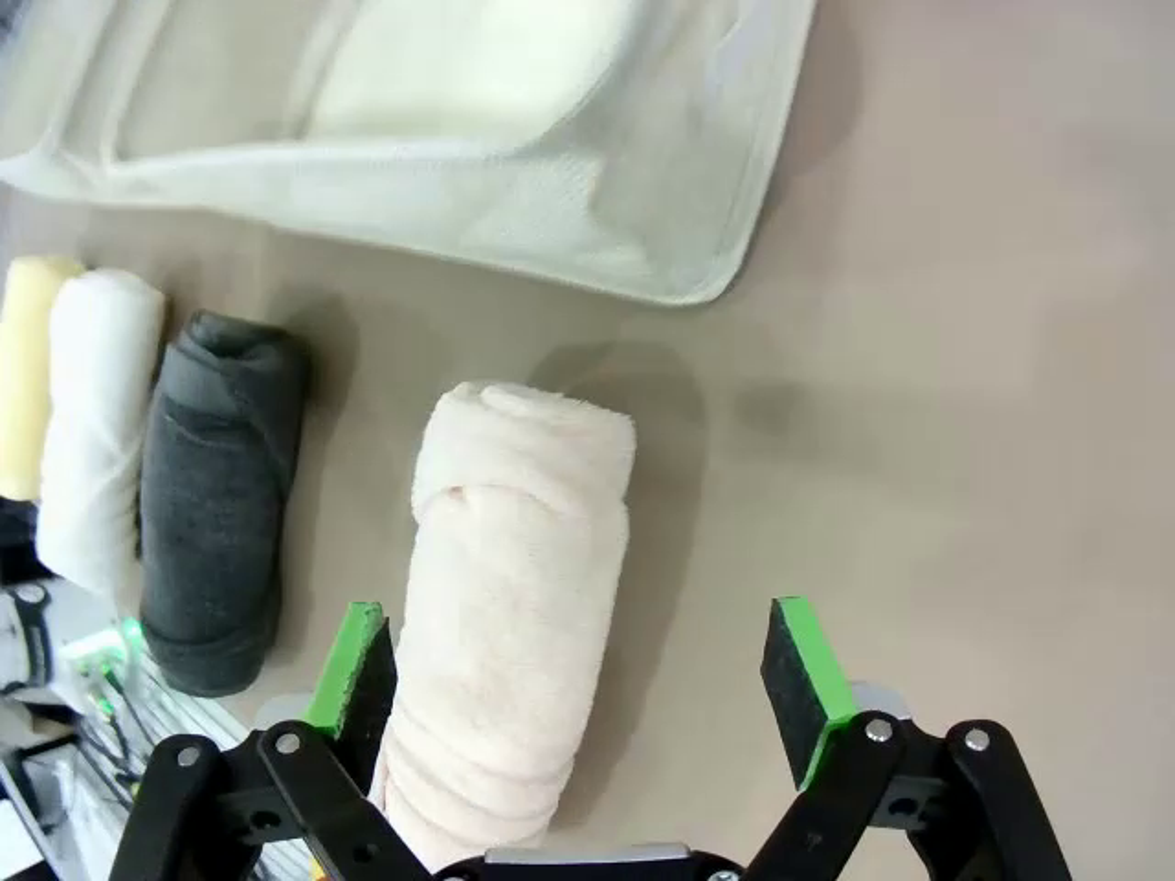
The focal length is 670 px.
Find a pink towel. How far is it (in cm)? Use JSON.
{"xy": [514, 586], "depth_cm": 20.7}
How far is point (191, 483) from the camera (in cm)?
27.9
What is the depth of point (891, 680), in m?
0.22
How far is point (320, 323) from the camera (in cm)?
32.9
